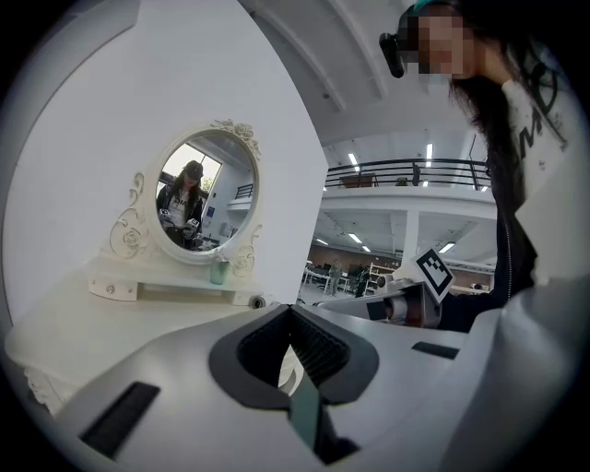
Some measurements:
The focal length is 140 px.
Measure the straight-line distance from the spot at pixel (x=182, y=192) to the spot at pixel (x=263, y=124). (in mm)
That's roughly 555 millimetres.
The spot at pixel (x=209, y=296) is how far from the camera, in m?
It's roughly 0.532 metres from the lens.
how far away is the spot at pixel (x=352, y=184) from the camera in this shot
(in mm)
Estimated at 3052 millimetres.
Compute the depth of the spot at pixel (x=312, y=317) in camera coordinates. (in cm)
8.5 centimetres, roughly.
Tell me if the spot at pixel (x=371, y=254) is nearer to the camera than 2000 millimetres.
No
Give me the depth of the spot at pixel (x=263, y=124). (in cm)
About 64.7 centimetres from the camera.
